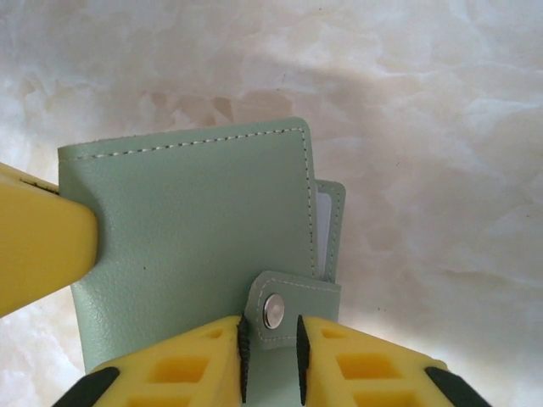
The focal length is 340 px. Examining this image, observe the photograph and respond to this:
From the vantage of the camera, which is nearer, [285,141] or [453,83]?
[285,141]

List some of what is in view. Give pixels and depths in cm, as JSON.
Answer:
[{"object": "snap strap", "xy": [293, 297], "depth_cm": 9.9}]

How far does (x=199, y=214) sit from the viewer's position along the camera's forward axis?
0.09 meters

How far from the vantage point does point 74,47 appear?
0.19 metres

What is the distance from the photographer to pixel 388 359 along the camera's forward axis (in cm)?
6.6

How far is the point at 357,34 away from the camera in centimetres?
14.1

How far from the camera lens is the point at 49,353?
186mm

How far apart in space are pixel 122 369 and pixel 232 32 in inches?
5.91

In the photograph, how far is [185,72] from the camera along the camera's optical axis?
166 millimetres

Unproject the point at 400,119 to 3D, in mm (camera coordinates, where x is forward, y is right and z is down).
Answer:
(134, 52, -35)

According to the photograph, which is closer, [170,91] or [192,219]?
[192,219]

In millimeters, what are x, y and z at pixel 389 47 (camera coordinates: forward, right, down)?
(136, 49, -66)

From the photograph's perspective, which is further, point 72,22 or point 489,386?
point 72,22

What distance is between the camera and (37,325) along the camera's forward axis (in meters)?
0.19

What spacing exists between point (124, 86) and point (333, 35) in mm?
111

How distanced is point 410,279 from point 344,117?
0.233 feet

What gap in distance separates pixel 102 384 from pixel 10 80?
0.745 feet

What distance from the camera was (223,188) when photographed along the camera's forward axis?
0.288 ft
